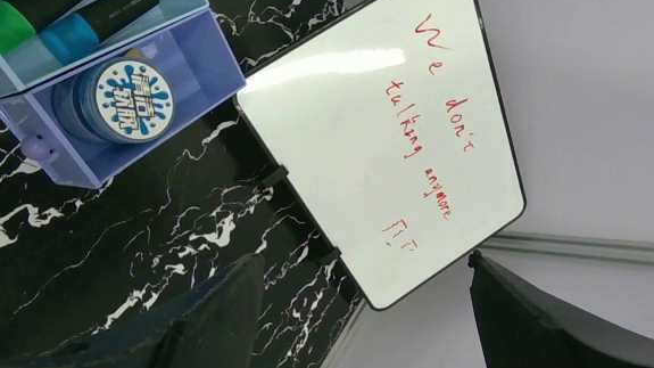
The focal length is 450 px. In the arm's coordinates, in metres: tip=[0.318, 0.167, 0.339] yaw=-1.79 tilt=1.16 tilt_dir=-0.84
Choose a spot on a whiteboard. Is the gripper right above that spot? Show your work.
Whiteboard: pixel (380, 114)
Spot straight below the gripper: (31, 219)
Error right in the image ≈ 0.320 m
Error up in the image ≈ 0.108 m
Image right, in the arm's axes = (cos(yaw), sin(yaw)) = (cos(-1.79), sin(-1.79)) = (-0.217, -0.976)
Image up, in the arm's axes = (-sin(yaw), cos(yaw)) = (0.976, -0.217)
Move = error right * image right + error up * image up = 0.320 * (-0.217, -0.976) + 0.108 * (0.976, -0.217) = (0.036, -0.336) m
Target = tip + move = (0.318, 0.167) + (0.036, -0.336) = (0.354, -0.169) m
Length of the move = sqrt(0.036^2 + (-0.336)^2) = 0.338 m
Lined up (within 0.02 m)? 0.338 >= 0.02, so no
